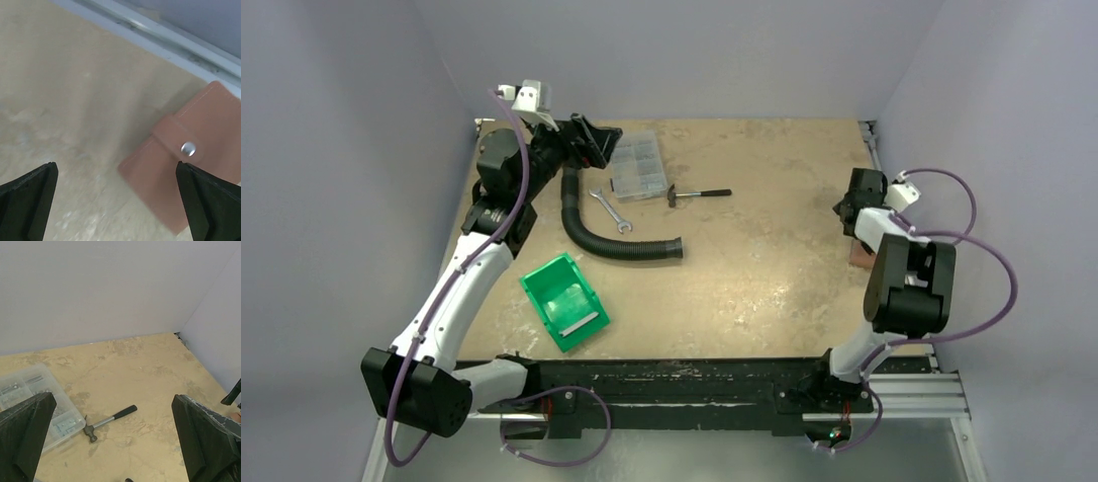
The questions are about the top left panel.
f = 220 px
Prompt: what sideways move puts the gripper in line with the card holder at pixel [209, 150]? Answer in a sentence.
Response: To line the gripper up with the card holder at pixel [209, 150], it needs to move 7.4 cm right.

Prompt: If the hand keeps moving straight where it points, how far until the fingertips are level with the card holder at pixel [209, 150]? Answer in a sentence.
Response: Along the gripper's pointing direction, the card holder at pixel [209, 150] lies ahead of the fingertips by 2.1 cm.

